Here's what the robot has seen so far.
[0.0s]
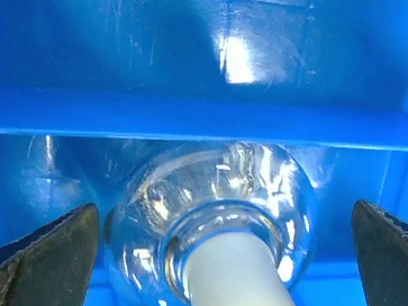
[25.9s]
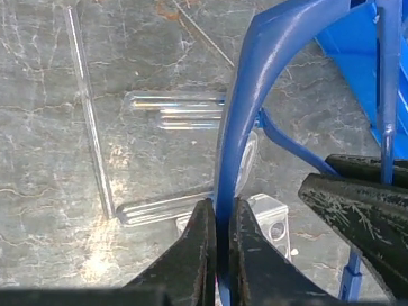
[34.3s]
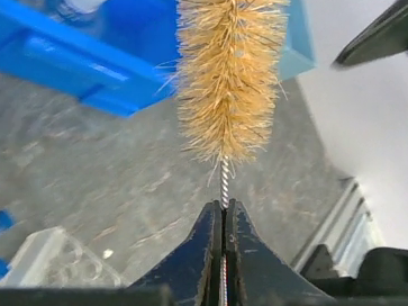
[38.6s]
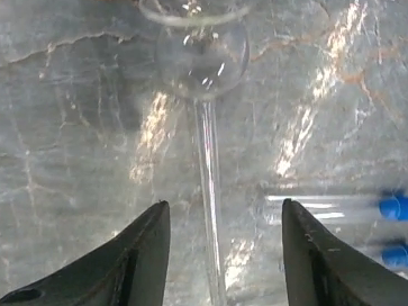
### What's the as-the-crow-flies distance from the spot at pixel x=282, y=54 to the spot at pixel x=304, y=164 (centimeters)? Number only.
5.6

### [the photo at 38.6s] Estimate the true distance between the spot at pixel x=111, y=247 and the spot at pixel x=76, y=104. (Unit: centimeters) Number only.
7.0

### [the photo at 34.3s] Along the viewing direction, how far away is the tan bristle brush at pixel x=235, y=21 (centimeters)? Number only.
10.9

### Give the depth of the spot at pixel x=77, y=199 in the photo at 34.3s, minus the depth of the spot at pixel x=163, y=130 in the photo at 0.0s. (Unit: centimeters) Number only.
21.5

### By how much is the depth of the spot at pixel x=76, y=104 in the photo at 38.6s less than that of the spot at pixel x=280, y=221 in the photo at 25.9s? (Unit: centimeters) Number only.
16.3

